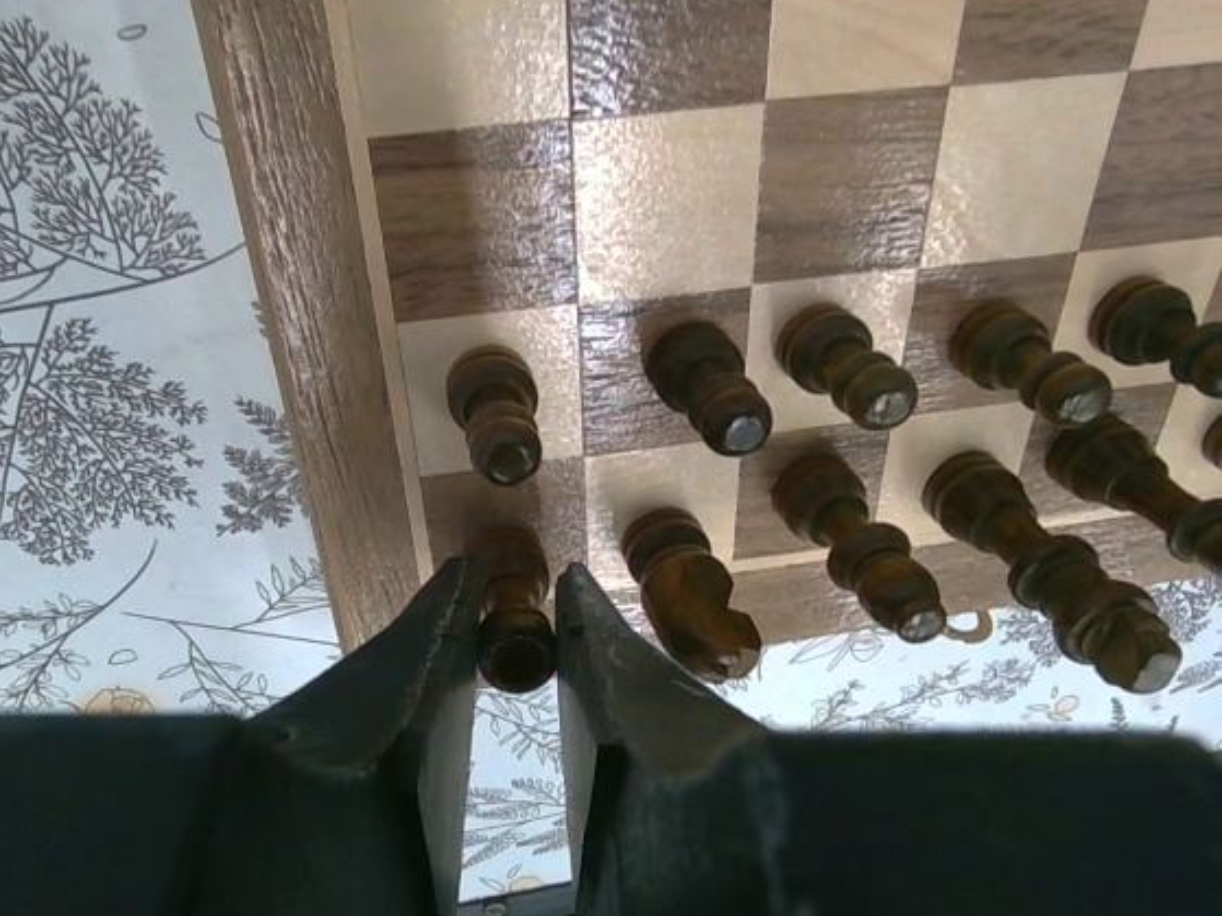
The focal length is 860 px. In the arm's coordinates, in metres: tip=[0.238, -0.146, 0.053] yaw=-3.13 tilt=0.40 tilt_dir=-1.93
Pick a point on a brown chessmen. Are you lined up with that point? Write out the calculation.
Brown chessmen: pixel (820, 497)
Going straight down, the gripper lands at: (514, 577)
Error right in the picture ≈ 0.060 m
Error up in the picture ≈ 0.007 m
Picture right, in the arm's axes = (cos(yaw), sin(yaw)) = (cos(-3.13), sin(-3.13)) = (-1.000, -0.012)
Picture up, in the arm's axes = (-sin(yaw), cos(yaw)) = (0.012, -1.000)
Move = error right × picture right + error up × picture up = 0.060 × (-1.000, -0.012) + 0.007 × (0.012, -1.000) = (-0.060, -0.008) m
Target = tip + move = (0.238, -0.146) + (-0.060, -0.008) = (0.178, -0.154) m
Length of the move = √((-0.060)² + (-0.008)²) = 0.061 m
Lined up (within 0.02 m)? 0.061 ≥ 0.02, so no
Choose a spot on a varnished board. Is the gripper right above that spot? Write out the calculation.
Varnished board: pixel (626, 136)
Going straight down, the gripper lands at: (514, 577)
Error right in the picture ≈ 0.019 m
Error up in the picture ≈ 0.071 m
Picture right, in the arm's axes = (cos(yaw), sin(yaw)) = (cos(-3.13), sin(-3.13)) = (-1.000, -0.012)
Picture up, in the arm's axes = (-sin(yaw), cos(yaw)) = (0.012, -1.000)
Move = error right × picture right + error up × picture up = 0.019 × (-1.000, -0.012) + 0.071 × (0.012, -1.000) = (-0.018, -0.071) m
Target = tip + move = (0.238, -0.146) + (-0.018, -0.071) = (0.220, -0.217) m
Length of the move = √((-0.018)² + (-0.071)²) = 0.073 m
Lined up (within 0.02 m)? 0.073 ≥ 0.02, so no
